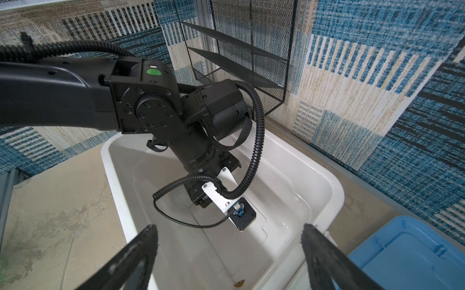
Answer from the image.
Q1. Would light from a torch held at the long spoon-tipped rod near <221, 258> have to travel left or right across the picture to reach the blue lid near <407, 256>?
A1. Right.

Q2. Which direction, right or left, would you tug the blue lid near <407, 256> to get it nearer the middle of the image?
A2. Left.

